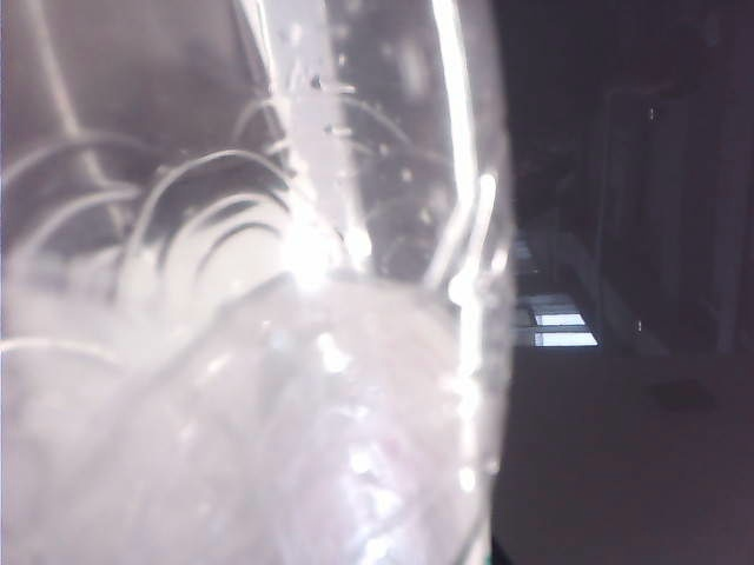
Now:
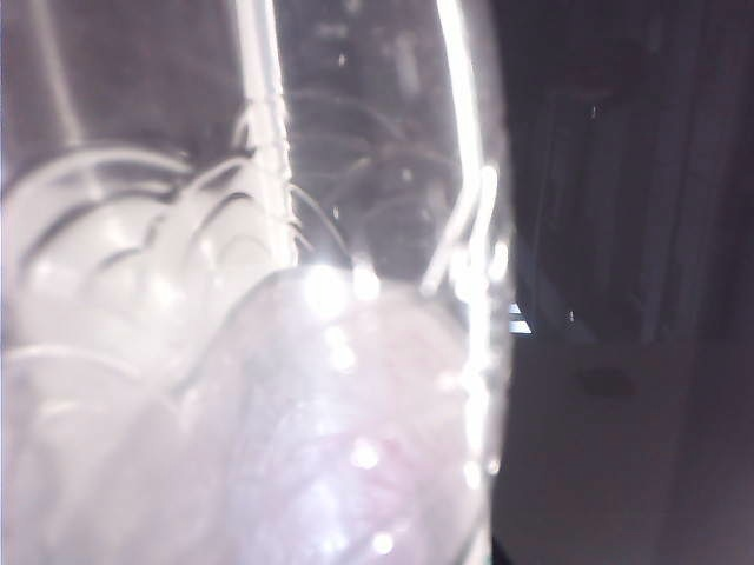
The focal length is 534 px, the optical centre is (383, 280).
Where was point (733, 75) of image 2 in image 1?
out of view
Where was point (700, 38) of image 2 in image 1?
out of view
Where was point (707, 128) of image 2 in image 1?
out of view
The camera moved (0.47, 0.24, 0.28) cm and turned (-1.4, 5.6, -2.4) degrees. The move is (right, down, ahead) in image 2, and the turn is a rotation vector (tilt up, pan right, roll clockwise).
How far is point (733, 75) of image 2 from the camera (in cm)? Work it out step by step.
In image 1: out of view, so can't triangulate
Depth by eye: about 43.8 cm
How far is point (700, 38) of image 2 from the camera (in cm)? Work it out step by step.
In image 1: out of view, so can't triangulate
Depth by eye: about 43.5 cm
